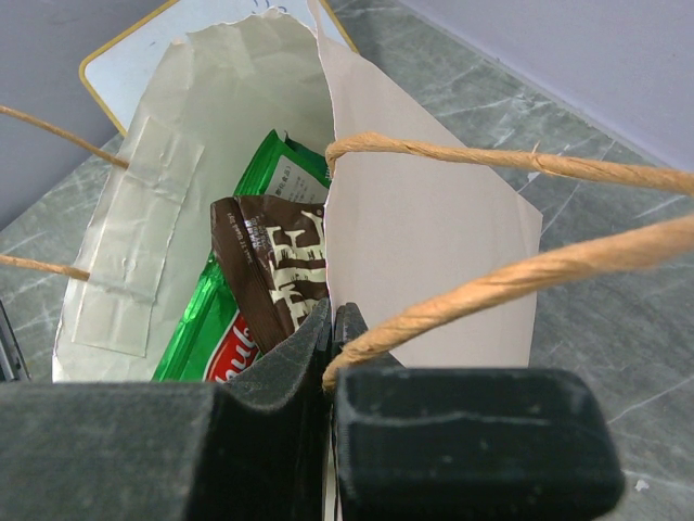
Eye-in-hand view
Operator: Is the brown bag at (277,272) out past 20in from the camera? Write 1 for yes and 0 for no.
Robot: 0
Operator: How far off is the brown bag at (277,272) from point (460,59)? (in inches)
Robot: 17.7in
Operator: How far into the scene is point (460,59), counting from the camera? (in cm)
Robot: 55.2cm
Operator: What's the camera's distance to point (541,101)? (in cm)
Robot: 50.2cm
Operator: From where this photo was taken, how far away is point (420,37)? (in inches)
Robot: 22.9in
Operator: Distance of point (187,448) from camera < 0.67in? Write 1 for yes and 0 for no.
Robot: 0
